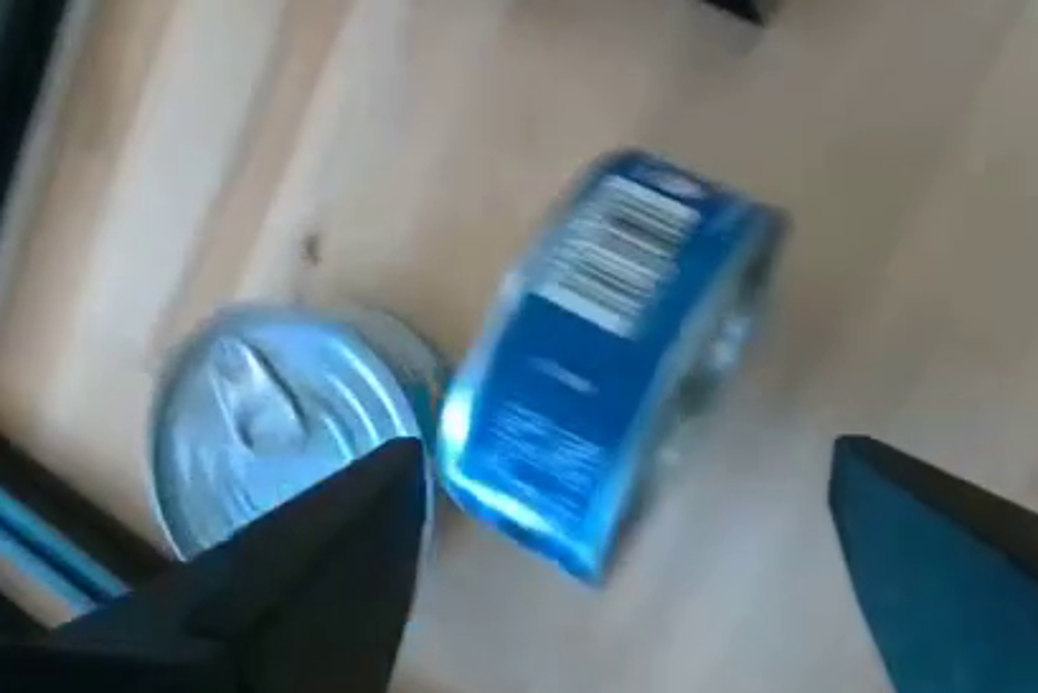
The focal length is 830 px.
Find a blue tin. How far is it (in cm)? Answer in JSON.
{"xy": [597, 366], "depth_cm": 13.6}
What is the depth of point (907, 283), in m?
0.19
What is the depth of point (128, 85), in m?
0.25
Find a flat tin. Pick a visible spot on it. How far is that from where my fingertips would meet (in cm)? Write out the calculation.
Where the fingertips would meet: at (639, 479), depth ~ 11.0 cm
Flat tin: at (293, 417), depth ~ 20.9 cm
Forward = object depth - fingertip depth = 20.9 - 11.0 = 9.9 cm
Right of the fingertips ~ -7.9 cm
Down from the fingertips ~ 0.2 cm
Total distance = sqrt(forward**2 + right**2 + down**2) = sqrt(9.9**2 + (-7.9)**2 + 0.2**2) = 12.7 cm
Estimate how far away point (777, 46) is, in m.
0.20
